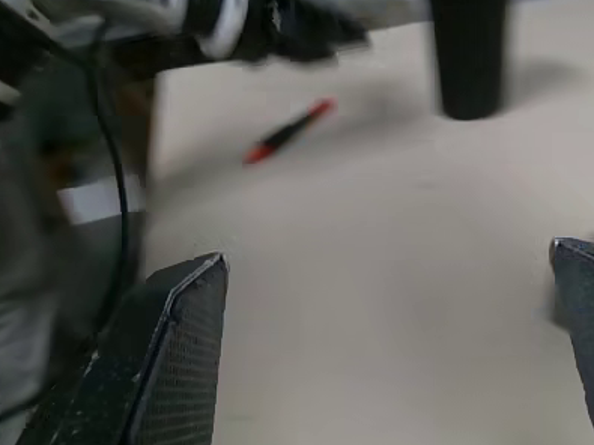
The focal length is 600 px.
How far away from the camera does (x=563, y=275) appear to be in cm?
9.6

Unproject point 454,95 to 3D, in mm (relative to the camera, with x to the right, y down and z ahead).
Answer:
(131, -105, 484)

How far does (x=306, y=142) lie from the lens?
1.657 ft

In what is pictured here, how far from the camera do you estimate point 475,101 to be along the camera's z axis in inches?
18.99

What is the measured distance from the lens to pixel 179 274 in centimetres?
8.6

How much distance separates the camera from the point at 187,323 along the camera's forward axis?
0.252ft

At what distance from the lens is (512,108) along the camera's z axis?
498mm

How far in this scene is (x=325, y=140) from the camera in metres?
0.502

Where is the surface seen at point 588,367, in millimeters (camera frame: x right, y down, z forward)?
(44, 22, 86)

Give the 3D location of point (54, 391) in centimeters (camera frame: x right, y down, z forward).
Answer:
(-2.8, 2.0, 7.0)

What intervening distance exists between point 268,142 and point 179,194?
0.089 meters

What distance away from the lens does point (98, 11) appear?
37.2cm

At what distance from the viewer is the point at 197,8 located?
1.259 ft
